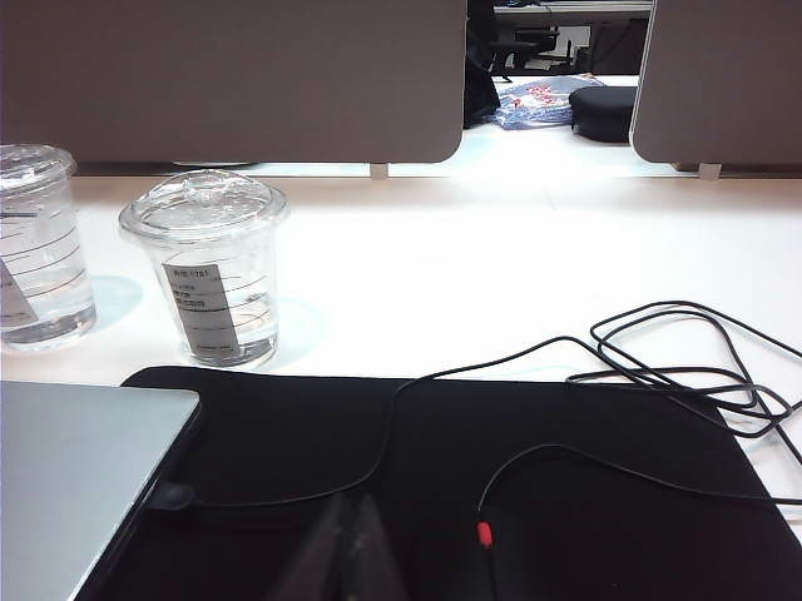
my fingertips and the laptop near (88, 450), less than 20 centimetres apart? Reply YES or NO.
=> NO.
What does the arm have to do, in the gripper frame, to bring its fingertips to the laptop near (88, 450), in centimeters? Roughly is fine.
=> left: 15; down: 13; forward: 14
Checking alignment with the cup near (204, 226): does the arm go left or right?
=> left
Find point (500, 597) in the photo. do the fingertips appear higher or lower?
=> Higher.
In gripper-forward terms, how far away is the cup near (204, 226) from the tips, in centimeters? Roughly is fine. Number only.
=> 23
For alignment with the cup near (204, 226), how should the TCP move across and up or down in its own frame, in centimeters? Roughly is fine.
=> left: 11; down: 5
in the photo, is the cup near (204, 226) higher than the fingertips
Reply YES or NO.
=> YES.
